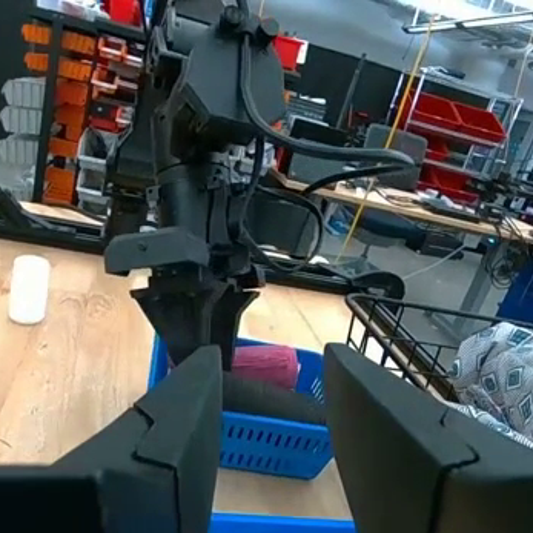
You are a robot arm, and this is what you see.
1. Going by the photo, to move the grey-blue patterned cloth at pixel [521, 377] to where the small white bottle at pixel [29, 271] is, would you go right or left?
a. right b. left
b.
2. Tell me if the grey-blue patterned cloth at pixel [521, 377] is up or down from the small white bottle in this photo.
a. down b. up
a.
